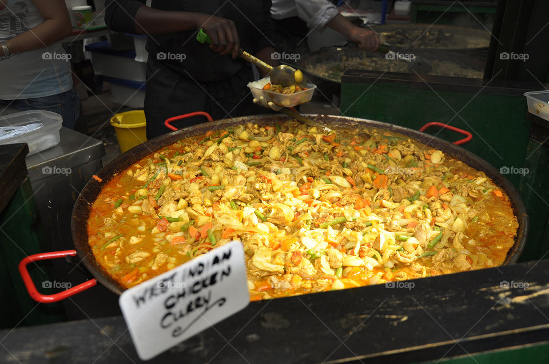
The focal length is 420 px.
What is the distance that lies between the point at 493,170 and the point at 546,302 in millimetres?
1431

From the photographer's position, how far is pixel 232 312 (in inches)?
32.8

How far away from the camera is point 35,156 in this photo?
2326mm

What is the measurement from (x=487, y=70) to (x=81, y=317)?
11.6 feet

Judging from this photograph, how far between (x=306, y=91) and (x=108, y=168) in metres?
1.19

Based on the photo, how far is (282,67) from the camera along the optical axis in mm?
2469

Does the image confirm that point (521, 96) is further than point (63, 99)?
No

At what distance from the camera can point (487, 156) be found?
3053 millimetres

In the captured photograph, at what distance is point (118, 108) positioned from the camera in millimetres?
6754

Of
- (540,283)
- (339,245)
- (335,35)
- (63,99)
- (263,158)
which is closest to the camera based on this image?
(540,283)

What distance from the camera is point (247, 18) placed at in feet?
10.9

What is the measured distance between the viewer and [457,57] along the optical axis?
5.04 metres

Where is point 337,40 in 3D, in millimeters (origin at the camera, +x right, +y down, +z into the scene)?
(1064, -2401, 7074)

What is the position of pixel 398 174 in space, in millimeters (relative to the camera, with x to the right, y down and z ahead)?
(667, -40, 2230)

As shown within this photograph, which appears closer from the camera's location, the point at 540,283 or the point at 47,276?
the point at 540,283

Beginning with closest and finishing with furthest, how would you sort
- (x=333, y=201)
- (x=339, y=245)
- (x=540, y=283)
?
1. (x=540, y=283)
2. (x=339, y=245)
3. (x=333, y=201)

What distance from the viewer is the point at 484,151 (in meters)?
3.05

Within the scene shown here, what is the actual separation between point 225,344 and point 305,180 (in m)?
1.49

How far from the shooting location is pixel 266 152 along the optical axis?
8.22ft

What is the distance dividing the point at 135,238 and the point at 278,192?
2.26 feet

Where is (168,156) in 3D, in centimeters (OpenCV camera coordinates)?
(-65, -15, 253)

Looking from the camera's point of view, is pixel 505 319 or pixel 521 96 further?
pixel 521 96

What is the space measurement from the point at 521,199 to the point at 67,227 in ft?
8.03
